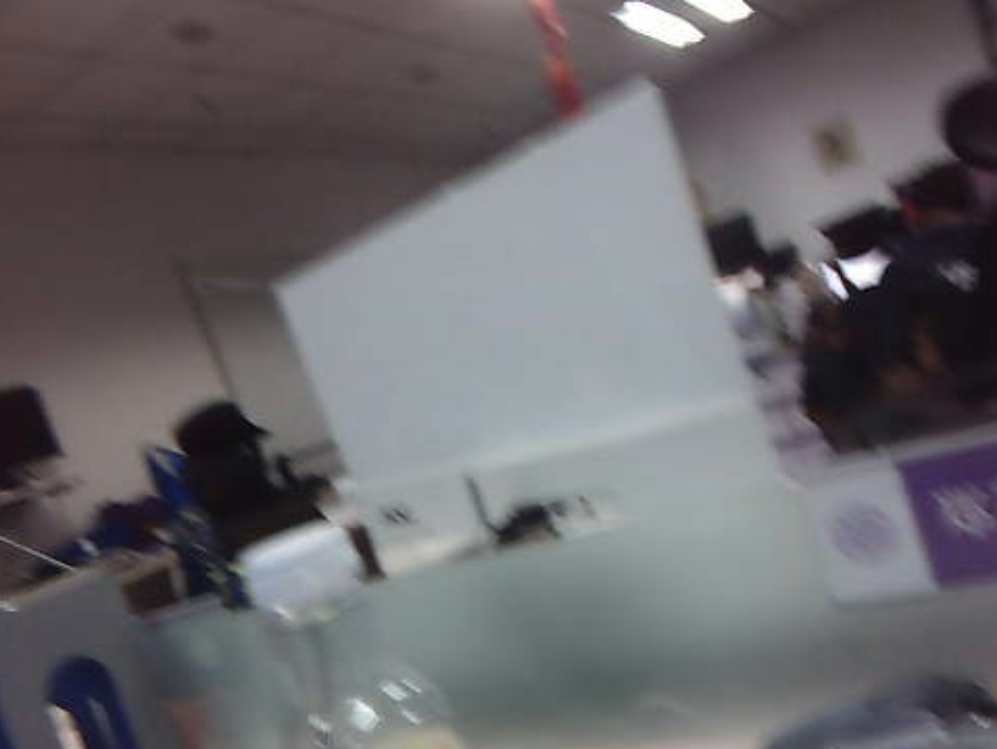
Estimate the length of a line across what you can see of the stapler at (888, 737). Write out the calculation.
Physical size ≈ 11.9 cm
Edges: (773, 740), (988, 736)
Size in pixels = √((988 − 773)² + (740 − 736)²) = 215 px
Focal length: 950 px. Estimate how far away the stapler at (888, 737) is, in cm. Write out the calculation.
Distance from the camera = focal length × physical size / size in pixels = 950 × 11.9 / 215 = 52.6 cm
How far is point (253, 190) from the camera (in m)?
5.834
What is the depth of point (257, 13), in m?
4.394
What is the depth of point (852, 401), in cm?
294.0
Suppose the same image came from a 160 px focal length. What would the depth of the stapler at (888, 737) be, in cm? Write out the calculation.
Distance from the camera = focal length × physical size / size in pixels = 160 × 11.9 / 215 = 8.9 cm
